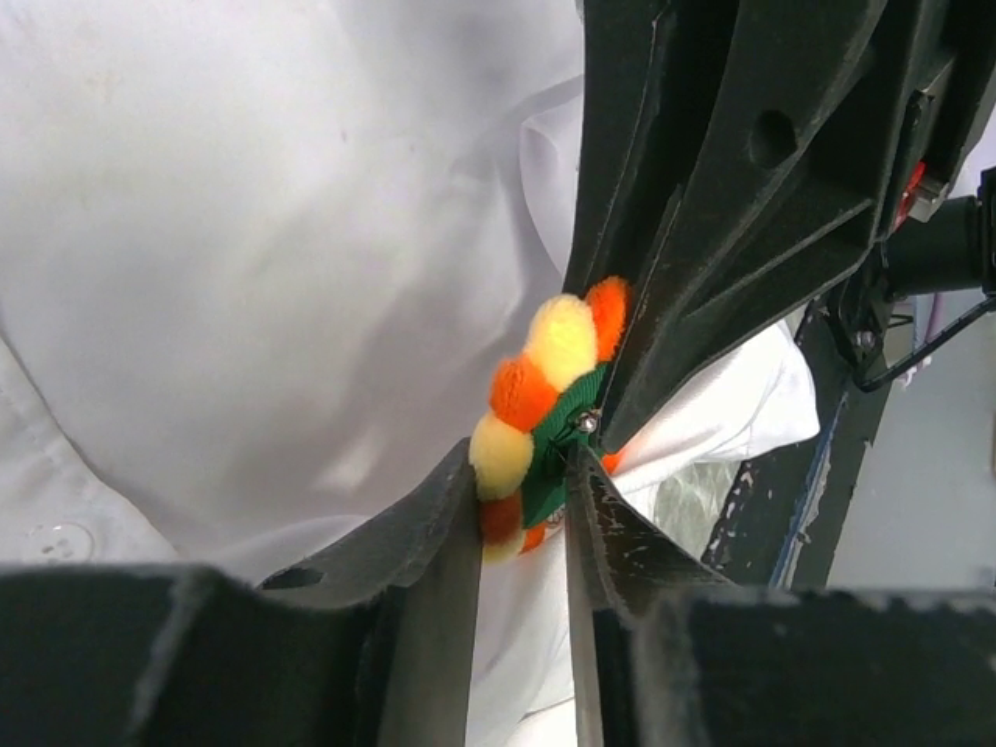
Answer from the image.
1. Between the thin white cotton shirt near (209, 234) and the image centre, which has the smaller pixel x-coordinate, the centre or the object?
The object.
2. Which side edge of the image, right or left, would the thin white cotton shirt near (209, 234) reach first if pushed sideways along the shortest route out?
Left.
